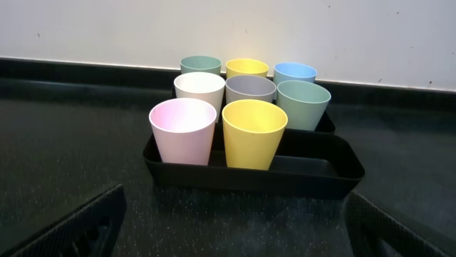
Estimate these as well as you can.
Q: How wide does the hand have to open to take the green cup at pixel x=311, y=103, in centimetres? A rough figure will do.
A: 7 centimetres.
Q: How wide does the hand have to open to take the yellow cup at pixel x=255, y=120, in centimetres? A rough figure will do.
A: 6 centimetres.
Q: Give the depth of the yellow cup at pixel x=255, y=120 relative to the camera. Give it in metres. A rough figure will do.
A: 0.30 metres.
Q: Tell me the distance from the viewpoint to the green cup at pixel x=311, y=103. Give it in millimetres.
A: 313 millimetres.
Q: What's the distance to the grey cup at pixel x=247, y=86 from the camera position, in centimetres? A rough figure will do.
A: 37 centimetres.
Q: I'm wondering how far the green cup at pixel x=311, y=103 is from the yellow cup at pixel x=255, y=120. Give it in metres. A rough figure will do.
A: 0.08 metres.
